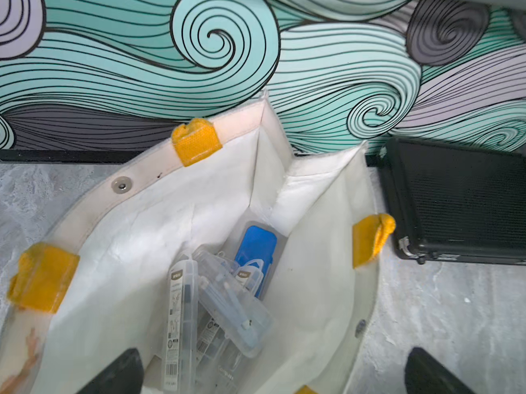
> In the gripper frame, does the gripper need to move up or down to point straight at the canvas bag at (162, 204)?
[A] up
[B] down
B
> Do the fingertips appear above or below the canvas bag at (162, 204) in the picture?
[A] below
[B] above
A
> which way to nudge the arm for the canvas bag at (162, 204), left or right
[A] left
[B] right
A
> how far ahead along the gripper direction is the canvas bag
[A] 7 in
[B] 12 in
A
